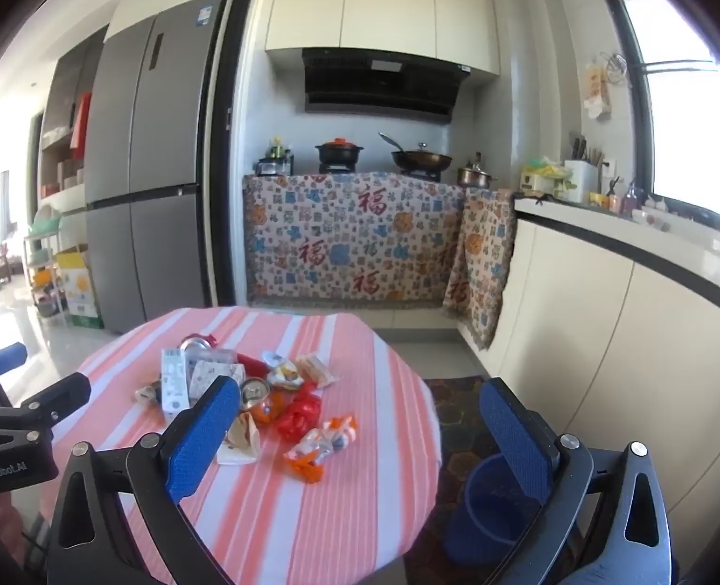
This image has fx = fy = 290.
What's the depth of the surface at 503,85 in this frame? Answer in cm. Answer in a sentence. Looking through the camera, the surface at 503,85 is about 110.4 centimeters away.
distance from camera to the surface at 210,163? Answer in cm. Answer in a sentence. The range from the camera to the surface at 210,163 is 101.5 centimeters.
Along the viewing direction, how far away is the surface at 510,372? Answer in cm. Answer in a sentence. Relative to the camera, the surface at 510,372 sits at a depth of 91.4 centimeters.
